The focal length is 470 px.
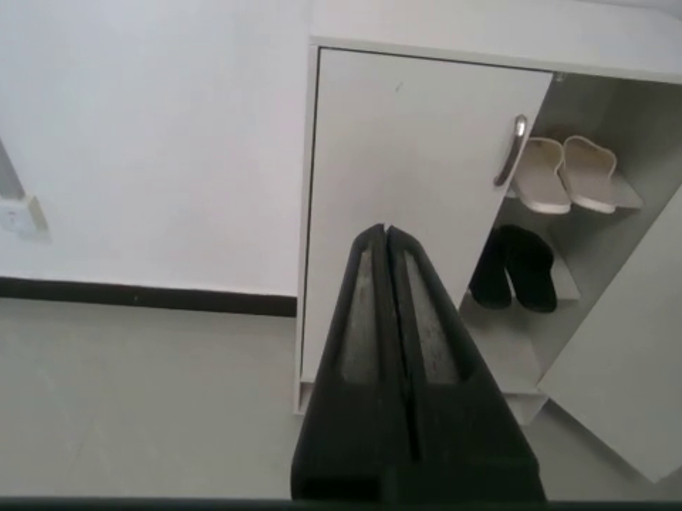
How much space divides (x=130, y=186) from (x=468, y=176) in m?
0.65

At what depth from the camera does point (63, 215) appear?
0.94 meters

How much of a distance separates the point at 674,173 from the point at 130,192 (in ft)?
2.92

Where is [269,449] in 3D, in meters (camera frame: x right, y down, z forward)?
(-0.140, 0.377, 0.903)

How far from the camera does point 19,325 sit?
40.99 inches

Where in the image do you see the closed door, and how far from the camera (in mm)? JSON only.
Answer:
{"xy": [408, 213], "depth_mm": 572}

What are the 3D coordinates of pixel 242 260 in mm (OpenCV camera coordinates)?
(-213, 10, 1009)

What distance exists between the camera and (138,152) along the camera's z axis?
0.84 meters

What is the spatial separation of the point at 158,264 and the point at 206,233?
6.01 inches

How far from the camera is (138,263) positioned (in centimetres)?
101.9

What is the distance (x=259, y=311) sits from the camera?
1.10 meters

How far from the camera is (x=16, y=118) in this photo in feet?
2.62

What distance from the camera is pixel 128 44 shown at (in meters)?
0.71

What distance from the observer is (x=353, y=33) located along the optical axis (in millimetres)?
435

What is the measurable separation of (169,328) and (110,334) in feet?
0.42

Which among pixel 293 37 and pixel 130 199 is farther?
pixel 130 199

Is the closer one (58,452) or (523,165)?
(523,165)
